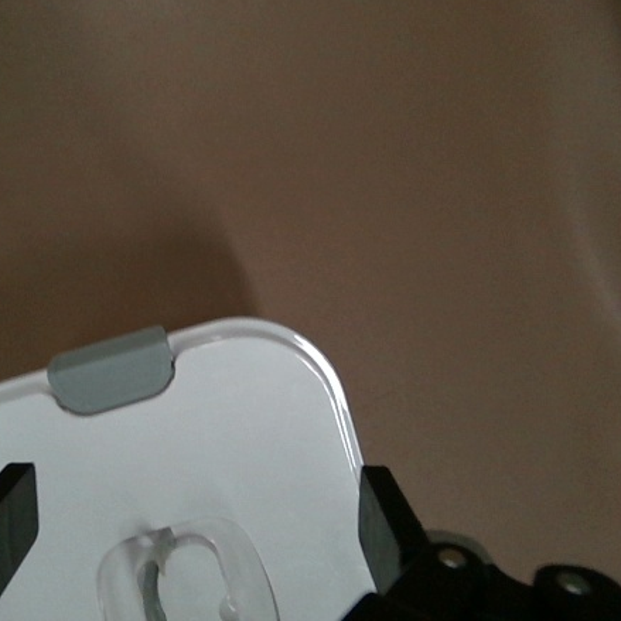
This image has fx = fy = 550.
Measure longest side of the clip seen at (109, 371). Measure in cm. 6.5 cm
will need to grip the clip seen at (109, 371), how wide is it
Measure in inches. 1.4 in
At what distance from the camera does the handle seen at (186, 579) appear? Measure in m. 0.311 m
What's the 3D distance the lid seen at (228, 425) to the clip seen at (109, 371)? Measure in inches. 2.8 in
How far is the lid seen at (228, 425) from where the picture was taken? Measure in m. 0.299 m
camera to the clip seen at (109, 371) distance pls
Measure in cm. 28.6 cm
